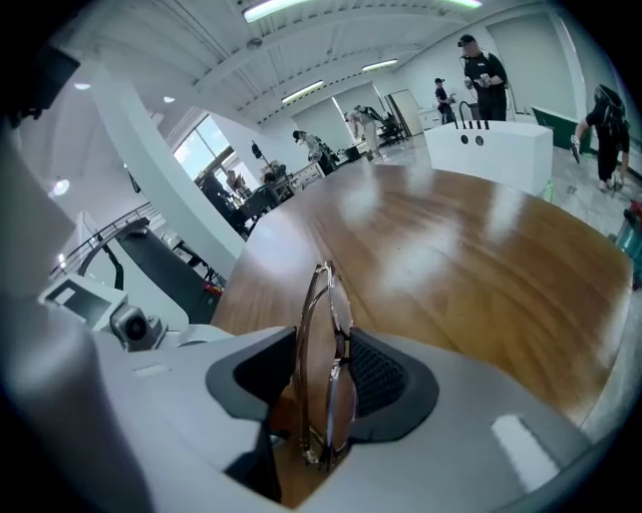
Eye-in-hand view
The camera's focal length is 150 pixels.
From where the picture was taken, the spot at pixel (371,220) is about 24.8 centimeters away.
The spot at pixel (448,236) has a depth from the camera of 14.8 centimeters.
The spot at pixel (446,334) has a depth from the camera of 8.9 centimeters.
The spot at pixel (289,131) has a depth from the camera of 421.3 centimeters.
